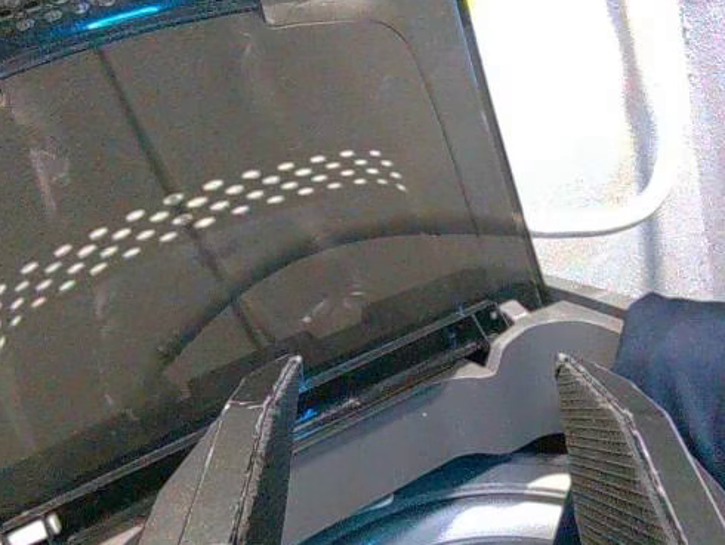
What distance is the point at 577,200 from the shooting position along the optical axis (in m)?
0.68

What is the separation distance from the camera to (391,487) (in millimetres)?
432

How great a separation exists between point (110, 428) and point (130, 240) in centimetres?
11.9

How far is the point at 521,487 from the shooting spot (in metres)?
0.48

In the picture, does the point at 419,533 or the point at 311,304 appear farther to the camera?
the point at 419,533

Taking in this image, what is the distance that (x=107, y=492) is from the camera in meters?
0.36

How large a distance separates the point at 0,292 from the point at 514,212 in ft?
1.11

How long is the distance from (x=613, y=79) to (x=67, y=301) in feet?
1.94

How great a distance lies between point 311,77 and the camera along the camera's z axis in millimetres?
377

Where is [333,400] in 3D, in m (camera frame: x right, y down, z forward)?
(-0.020, 0.089, 0.413)

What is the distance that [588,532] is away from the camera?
96 mm

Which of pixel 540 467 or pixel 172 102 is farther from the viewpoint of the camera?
pixel 540 467

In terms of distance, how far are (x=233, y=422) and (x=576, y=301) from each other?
386 millimetres

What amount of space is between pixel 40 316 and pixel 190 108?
5.88 inches

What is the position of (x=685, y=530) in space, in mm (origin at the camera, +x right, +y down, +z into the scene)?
(37, 30, 68)

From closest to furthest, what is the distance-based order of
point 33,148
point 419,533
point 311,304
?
1. point 33,148
2. point 311,304
3. point 419,533

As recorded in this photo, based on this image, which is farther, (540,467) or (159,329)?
(540,467)

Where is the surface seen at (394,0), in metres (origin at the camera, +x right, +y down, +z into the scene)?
(0.020, -0.171, 0.386)

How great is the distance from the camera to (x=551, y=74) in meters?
0.65

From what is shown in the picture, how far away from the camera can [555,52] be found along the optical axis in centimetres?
64.5

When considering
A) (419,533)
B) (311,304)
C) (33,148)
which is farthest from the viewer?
(419,533)

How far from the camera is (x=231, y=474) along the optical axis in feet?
0.25

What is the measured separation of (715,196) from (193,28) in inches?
26.07
